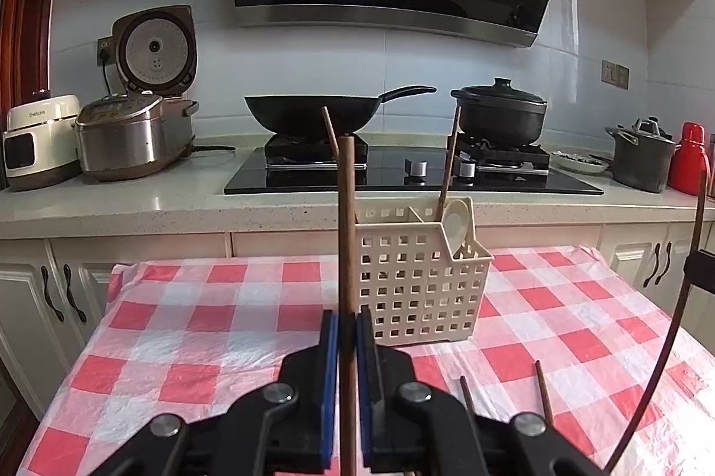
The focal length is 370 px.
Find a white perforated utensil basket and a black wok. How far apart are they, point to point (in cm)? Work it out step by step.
White perforated utensil basket: pixel (423, 296), depth ≈ 36.6 cm
Black wok: pixel (294, 116), depth ≈ 72.0 cm
Offset across the image ≈ 35.5 cm
Depth offset = 72.0 - 36.6 = 35.4 cm
Distance = √(offset across the image² + depth offset²) = √(35.5² + 35.4²) = 50.1 cm
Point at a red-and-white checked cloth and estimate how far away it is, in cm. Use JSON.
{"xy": [188, 335], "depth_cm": 39.8}
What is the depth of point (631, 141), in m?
0.764
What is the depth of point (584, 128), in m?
1.202
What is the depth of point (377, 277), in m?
0.350
